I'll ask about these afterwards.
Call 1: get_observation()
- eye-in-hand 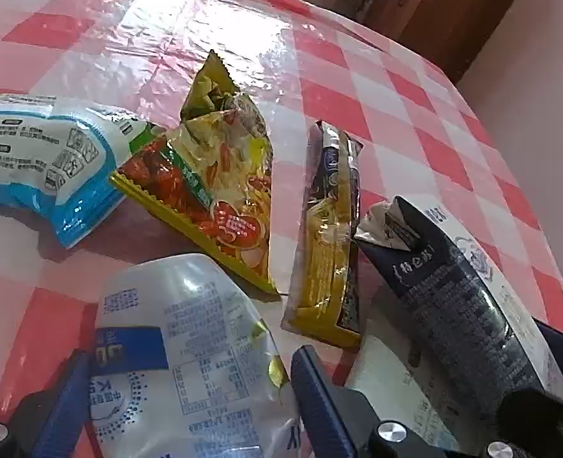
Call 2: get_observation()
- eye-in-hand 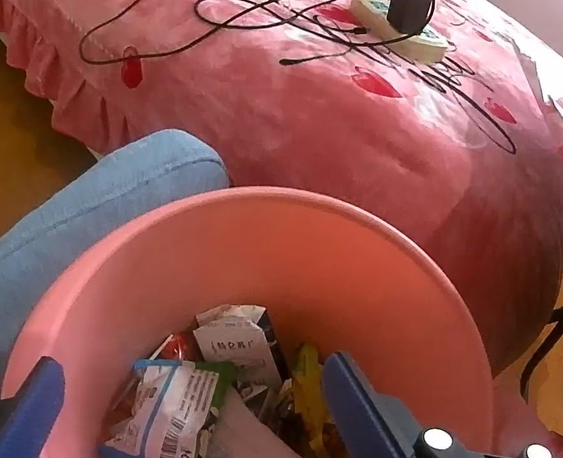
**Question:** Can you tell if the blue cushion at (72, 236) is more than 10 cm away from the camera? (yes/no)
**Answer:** Yes.

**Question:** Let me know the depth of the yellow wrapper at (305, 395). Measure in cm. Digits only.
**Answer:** 26.7

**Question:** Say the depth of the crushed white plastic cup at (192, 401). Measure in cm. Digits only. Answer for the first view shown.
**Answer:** 9.9

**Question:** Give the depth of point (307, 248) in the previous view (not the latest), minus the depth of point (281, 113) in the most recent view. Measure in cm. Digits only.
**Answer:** -17.0

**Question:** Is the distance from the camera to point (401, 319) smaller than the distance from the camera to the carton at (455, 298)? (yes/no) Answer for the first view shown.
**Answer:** No.

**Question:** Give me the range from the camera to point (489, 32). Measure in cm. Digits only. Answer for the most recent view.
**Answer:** 77.6

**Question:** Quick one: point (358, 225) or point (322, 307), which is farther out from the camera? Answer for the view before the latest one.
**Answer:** point (358, 225)

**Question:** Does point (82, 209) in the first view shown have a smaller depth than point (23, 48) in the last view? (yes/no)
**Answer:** Yes.

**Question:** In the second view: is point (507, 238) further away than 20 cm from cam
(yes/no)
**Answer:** Yes.

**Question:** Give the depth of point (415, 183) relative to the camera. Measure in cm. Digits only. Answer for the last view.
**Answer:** 30.2

